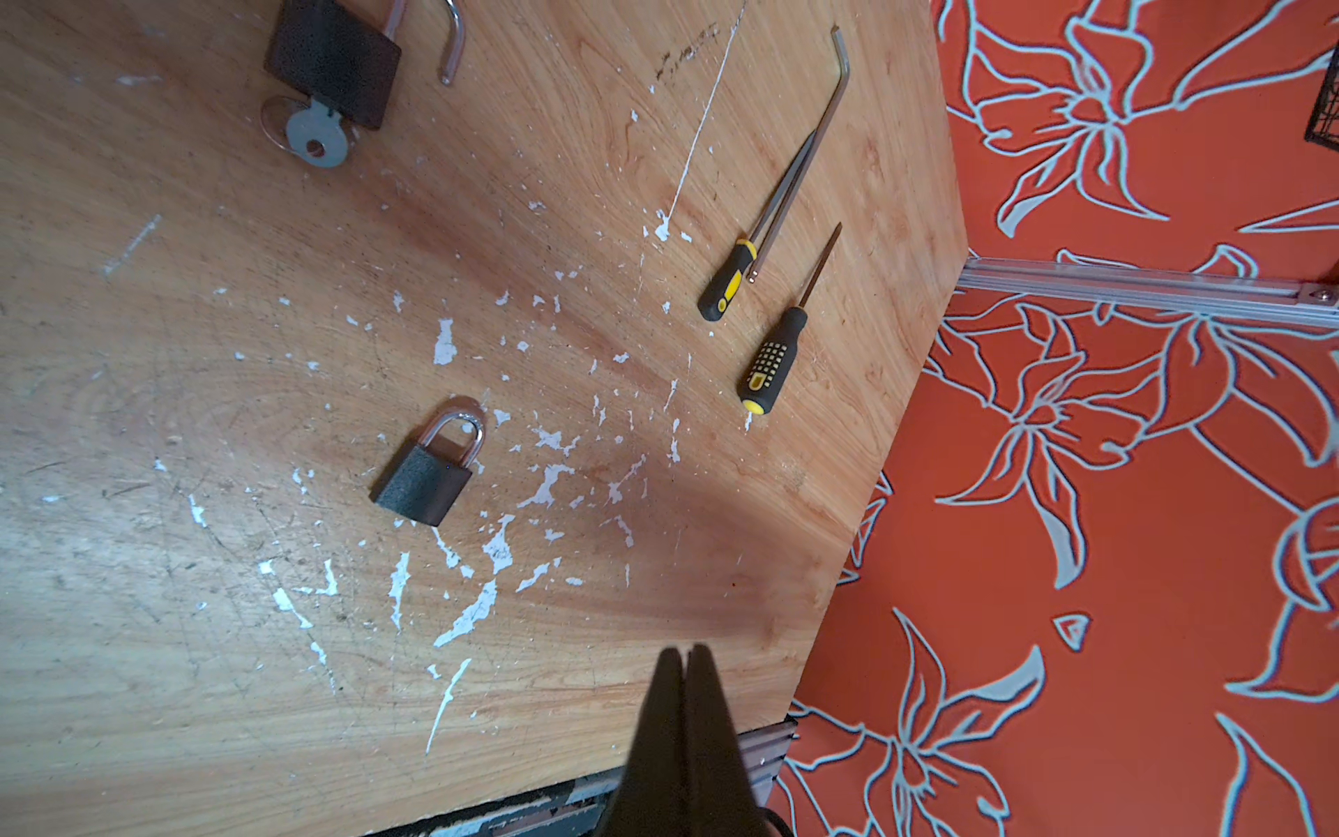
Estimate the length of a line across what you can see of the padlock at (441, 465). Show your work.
True size: about 3.1 cm
Opposite edges: (408, 442), (466, 482)
Size in the image = sqrt((466 - 408)^2 + (482 - 442)^2) = 70 px
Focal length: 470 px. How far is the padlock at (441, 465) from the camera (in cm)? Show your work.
Depth = focal length * true size / size in the image = 470 * 3.1 / 70 = 20.8 cm
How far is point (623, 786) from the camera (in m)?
0.06
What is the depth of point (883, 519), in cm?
74.6
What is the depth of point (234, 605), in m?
0.18
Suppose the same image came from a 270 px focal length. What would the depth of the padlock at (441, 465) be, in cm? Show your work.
Depth = focal length * true size / size in the image = 270 * 3.1 / 70 = 12.0 cm
